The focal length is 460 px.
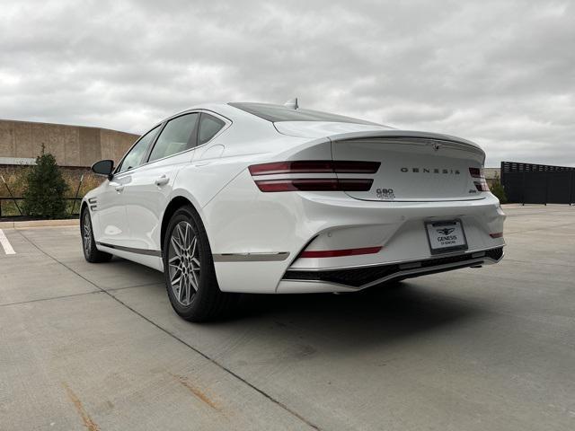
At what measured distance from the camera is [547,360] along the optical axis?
243 cm

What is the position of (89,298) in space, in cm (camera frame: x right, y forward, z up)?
(-167, 388, -70)

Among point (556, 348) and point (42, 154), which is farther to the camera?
point (42, 154)

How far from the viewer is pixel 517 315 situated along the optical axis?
129 inches

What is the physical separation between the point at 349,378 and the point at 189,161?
188 centimetres

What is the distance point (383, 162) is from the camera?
8.52 feet

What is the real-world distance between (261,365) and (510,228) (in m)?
9.64

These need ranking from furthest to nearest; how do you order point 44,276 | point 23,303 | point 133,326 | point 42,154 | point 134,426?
point 42,154 > point 44,276 > point 23,303 > point 133,326 > point 134,426

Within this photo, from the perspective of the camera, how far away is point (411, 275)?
8.45ft

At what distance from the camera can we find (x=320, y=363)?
7.94 ft

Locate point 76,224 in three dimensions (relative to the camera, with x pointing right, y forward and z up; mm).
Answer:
(-5887, 12891, -239)

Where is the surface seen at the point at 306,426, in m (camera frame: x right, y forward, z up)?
(0.08, 1.81, -0.83)

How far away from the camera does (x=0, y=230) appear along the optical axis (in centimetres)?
1127

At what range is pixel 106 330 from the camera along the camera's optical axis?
3.01m

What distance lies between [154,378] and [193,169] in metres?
1.42

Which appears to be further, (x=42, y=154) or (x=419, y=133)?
(x=42, y=154)

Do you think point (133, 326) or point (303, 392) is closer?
point (303, 392)

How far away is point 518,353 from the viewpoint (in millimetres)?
2533

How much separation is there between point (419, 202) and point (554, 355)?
1.09 metres

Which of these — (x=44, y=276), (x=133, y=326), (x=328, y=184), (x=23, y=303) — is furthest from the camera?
(x=44, y=276)

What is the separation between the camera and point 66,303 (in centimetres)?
373

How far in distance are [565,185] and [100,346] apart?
3085 centimetres

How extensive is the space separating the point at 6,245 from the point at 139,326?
593 centimetres
